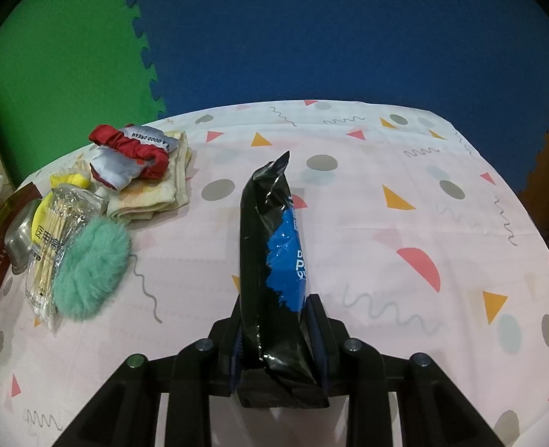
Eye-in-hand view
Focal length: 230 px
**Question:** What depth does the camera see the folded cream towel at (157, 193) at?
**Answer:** Looks like 17.1cm.

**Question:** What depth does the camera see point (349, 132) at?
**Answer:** Looks like 26.9cm.

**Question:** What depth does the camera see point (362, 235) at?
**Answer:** Looks like 15.3cm.

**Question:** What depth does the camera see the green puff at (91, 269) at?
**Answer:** Looks like 12.3cm.

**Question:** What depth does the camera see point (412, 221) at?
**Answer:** Looks like 15.9cm.

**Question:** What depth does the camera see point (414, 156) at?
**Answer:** Looks like 22.9cm.

